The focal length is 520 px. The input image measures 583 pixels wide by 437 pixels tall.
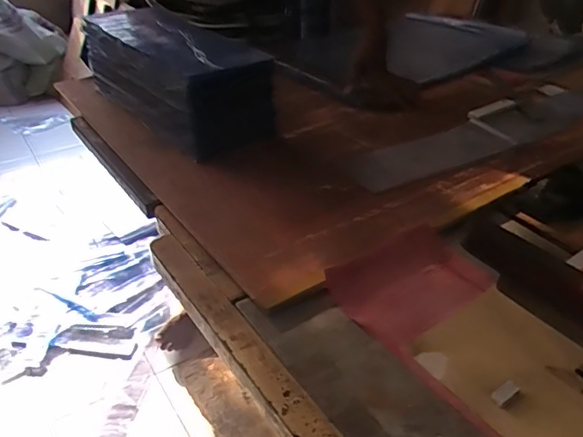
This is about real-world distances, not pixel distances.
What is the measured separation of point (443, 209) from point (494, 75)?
57.5 cm

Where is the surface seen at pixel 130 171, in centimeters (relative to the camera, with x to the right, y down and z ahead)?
(-25.1, -7.4, 81.4)

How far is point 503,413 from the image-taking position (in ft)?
1.527

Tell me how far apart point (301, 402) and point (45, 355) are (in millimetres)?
1391

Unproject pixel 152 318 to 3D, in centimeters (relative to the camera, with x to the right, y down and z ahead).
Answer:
(-47.1, 34.0, 176.2)

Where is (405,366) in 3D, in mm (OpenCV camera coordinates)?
(113, 146, 514)

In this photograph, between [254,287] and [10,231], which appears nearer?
[254,287]

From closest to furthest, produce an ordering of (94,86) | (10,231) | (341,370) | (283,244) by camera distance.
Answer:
(341,370) → (283,244) → (94,86) → (10,231)

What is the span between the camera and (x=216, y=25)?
4.694 ft

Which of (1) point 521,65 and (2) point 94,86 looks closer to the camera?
(2) point 94,86

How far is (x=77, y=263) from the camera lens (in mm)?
1935

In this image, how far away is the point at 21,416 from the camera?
1.505m

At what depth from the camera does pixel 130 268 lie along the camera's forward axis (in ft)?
6.275

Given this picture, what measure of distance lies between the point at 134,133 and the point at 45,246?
1390 mm

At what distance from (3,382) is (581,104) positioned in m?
1.653

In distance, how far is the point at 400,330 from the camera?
0.551m

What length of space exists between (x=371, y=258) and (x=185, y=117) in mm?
357

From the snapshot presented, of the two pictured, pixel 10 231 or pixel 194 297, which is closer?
pixel 194 297

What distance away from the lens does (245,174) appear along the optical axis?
2.548 feet

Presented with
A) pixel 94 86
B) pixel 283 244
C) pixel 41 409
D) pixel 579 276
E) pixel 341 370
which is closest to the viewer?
pixel 579 276

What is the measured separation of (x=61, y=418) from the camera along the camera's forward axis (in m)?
1.474

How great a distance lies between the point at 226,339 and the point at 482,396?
0.251 m

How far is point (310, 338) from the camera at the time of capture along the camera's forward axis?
21.10 inches
